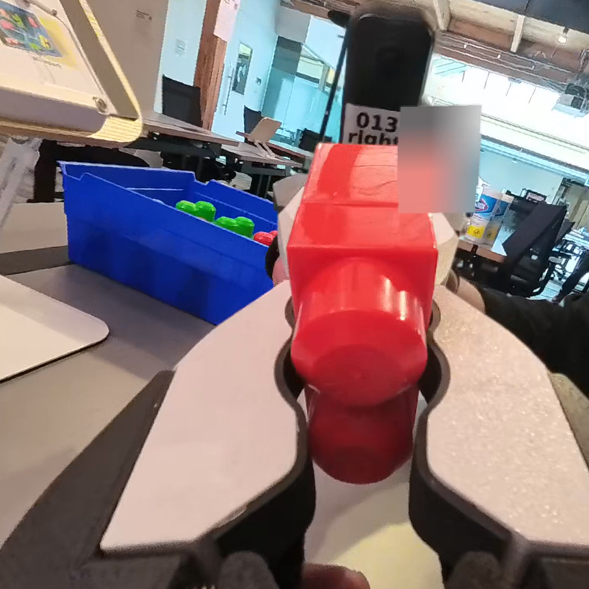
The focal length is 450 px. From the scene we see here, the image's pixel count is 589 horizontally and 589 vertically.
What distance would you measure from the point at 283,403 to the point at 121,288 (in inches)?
17.78

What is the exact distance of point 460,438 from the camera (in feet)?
0.237

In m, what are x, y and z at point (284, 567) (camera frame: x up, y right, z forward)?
(-0.126, -0.003, 0.201)

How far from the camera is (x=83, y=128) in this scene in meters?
0.352

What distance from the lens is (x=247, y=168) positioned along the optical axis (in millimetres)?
3666

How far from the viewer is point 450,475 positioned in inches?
2.59

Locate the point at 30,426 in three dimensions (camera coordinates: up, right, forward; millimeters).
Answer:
(-80, -152, 288)

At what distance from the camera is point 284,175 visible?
4.238 meters

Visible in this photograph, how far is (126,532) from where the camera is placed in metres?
0.065

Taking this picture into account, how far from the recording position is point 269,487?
68 mm

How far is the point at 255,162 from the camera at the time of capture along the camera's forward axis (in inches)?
136.67

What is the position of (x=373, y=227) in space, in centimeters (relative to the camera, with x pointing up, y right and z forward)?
(1.4, 1.7, 9.4)

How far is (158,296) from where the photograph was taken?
0.493 metres
